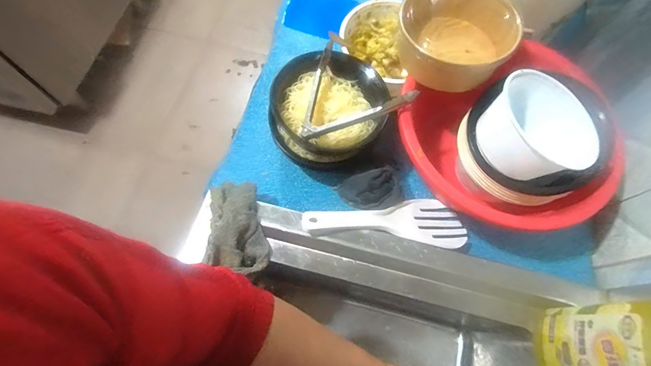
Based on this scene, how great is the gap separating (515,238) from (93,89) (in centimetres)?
172.4

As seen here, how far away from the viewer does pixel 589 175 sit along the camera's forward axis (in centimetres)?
42.8

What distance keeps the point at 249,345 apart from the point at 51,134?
5.121 ft

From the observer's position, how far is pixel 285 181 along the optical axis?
0.567 m

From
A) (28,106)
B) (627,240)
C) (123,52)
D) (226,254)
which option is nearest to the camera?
(226,254)

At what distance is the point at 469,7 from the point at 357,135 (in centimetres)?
25.1

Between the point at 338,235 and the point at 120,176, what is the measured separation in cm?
118.2

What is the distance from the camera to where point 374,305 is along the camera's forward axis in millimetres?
654

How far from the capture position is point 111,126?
1440 mm

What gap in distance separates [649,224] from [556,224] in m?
0.152

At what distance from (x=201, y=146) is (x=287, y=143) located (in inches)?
37.46

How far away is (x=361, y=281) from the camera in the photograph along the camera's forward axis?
47.2cm

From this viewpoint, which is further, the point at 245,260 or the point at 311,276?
the point at 311,276

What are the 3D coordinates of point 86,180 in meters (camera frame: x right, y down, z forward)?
(-0.908, -0.011, 1.326)

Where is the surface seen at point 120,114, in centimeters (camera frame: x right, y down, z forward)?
(-85.5, -28.5, 145.8)

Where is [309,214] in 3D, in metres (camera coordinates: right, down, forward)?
(-0.022, 0.042, 0.476)

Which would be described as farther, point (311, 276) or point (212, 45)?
point (212, 45)

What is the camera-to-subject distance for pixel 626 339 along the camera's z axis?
1.052ft

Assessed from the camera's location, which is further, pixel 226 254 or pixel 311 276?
pixel 311 276

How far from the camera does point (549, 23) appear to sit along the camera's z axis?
21.22 inches

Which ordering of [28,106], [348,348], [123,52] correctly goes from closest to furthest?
[348,348] → [28,106] → [123,52]

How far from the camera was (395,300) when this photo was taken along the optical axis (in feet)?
2.130

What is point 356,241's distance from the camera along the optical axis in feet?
1.583
